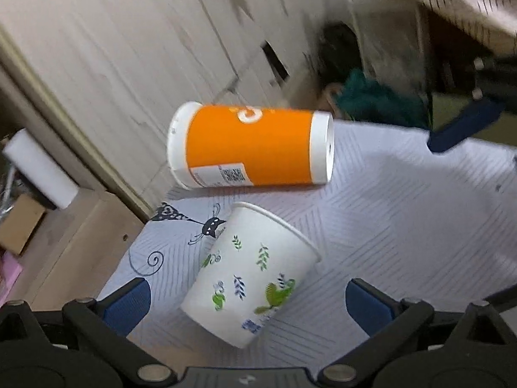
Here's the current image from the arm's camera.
Input: Which side of centre, right or left, is the only one the part of the light grey cloth at 449,229 is present in?
Output: right
Input: The light grey cloth at 449,229 would linger in the frame longest under a pan in which direction, right or left?
Output: right
Input: Rejecting the object shown higher in the frame, which of the leaf-print cup at 256,264 or the orange cup at 216,145 would be chosen?
Output: the leaf-print cup
